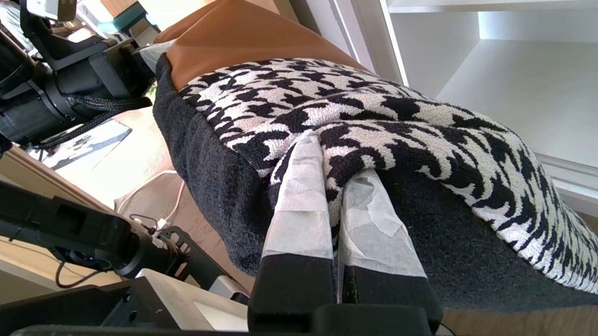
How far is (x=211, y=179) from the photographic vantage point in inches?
6.89

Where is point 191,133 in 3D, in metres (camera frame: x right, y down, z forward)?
(-0.065, -0.021, 0.199)

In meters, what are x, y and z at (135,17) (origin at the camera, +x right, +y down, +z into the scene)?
(-1.186, -1.093, 2.350)

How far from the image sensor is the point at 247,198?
0.514ft

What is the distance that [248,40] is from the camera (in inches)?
10.63

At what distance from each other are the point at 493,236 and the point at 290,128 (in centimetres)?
11.0

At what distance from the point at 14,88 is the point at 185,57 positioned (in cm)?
17.3

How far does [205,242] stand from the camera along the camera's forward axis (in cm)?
139.9

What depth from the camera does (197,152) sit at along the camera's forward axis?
0.191m

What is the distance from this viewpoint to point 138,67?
309mm

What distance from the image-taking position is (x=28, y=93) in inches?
11.63

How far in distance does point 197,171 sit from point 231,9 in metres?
0.169

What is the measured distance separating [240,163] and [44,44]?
25.9 cm

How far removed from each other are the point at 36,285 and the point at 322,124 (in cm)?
120.3

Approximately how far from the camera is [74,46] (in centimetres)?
29.0

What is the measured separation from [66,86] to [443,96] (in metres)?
1.013

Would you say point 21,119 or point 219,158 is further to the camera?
point 21,119

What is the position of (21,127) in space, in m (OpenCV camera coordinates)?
(-0.258, -0.037, 0.302)

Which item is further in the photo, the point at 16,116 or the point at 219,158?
the point at 16,116

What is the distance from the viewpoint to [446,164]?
13.1cm
